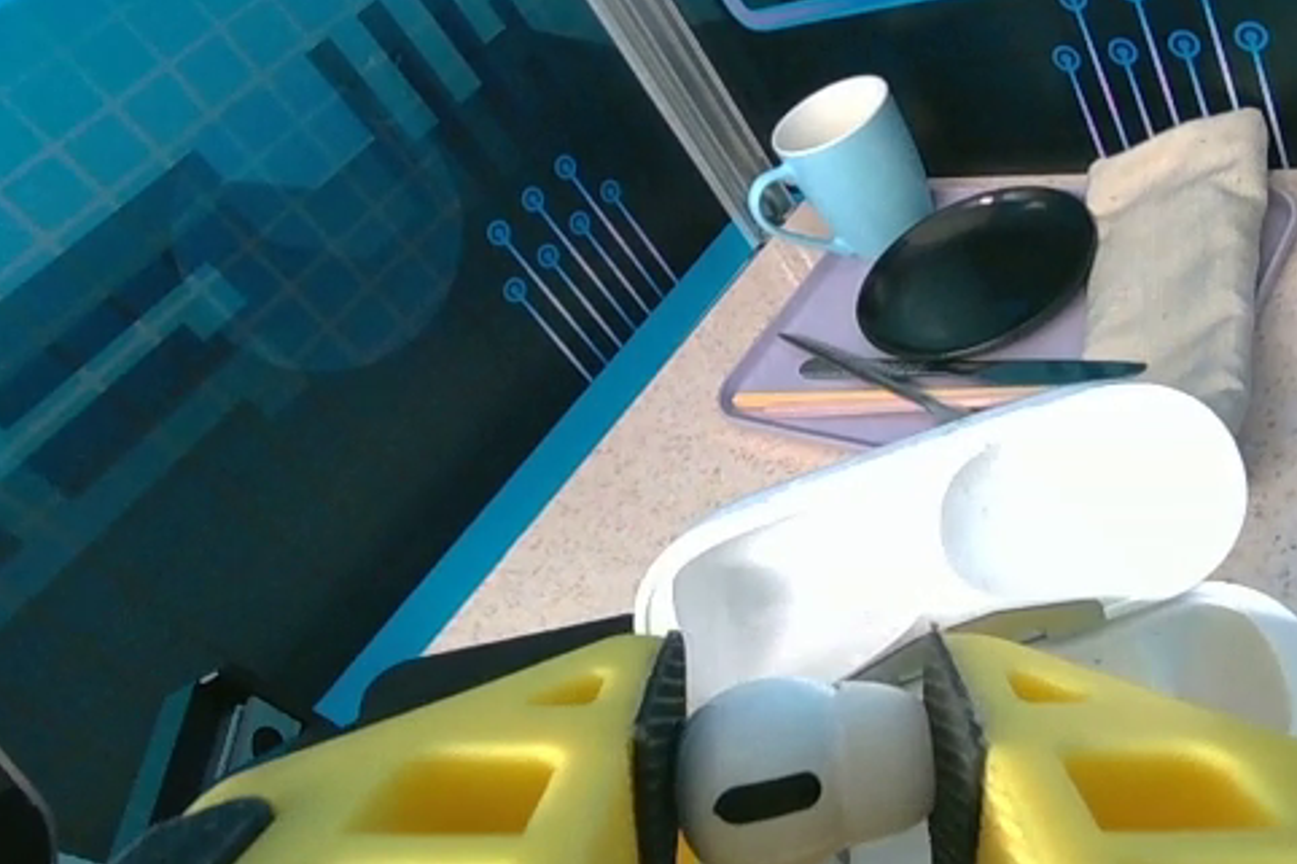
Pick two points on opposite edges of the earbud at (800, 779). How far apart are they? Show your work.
Real size ≈ 2.0 cm
Edge pixels: (679, 779), (932, 779)
Size in pixels = 932 − 679 = 253 px
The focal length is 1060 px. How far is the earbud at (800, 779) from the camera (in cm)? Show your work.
Distance = focal length × real size ÷ size in pixels = 1060 × 2.0 ÷ 253 = 8.4 cm
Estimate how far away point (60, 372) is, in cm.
57.2
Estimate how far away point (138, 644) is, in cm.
60.4
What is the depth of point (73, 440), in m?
0.578
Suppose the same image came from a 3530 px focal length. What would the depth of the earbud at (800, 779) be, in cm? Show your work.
Distance = focal length × real size ÷ size in pixels = 3530 × 2.0 ÷ 253 = 27.9 cm
